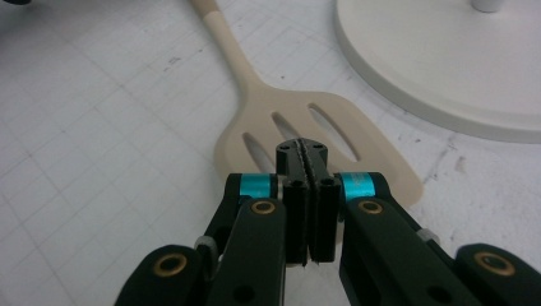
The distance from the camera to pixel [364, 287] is 0.07 m.
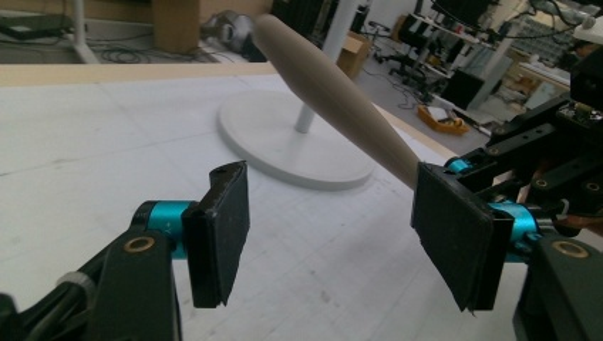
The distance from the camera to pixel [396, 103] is 2.93 m.
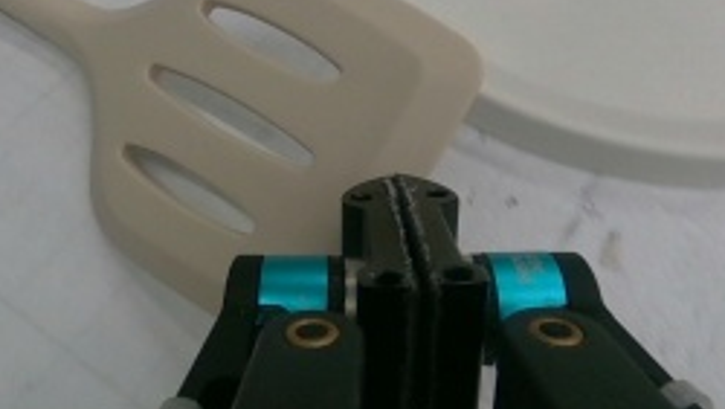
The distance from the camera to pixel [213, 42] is 0.16 m.
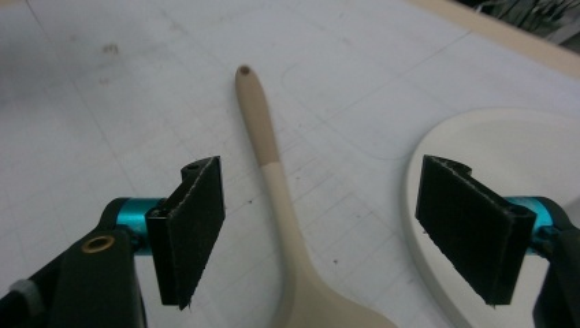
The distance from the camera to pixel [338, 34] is 0.33 m.
